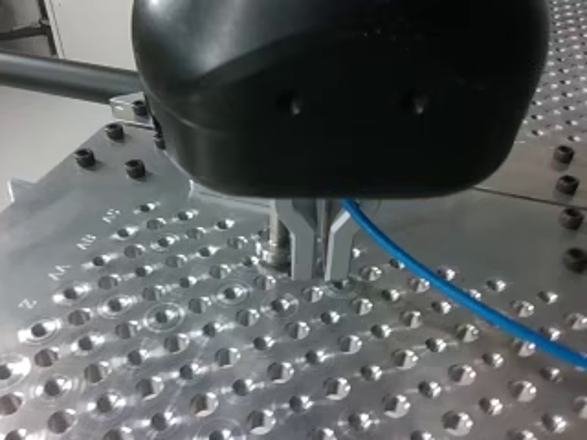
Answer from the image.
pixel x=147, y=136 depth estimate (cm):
31.5
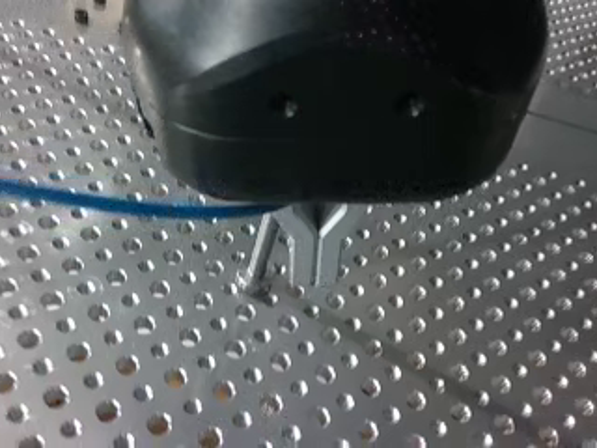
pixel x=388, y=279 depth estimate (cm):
29.1
